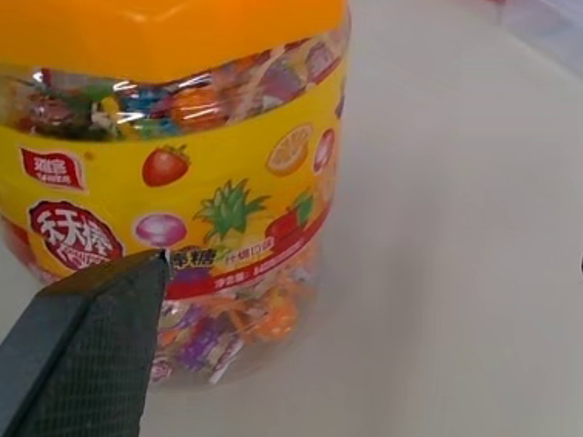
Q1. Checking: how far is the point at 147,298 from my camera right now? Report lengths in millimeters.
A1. Roughly 93 mm.

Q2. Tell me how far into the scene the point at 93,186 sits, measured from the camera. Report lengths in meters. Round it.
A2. 0.18 m or so.

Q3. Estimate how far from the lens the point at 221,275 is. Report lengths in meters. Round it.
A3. Approximately 0.21 m.

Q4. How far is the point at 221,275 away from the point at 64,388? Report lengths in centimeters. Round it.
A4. Approximately 15 cm.

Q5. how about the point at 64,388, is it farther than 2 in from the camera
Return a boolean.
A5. True

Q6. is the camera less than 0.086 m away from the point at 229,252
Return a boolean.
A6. False

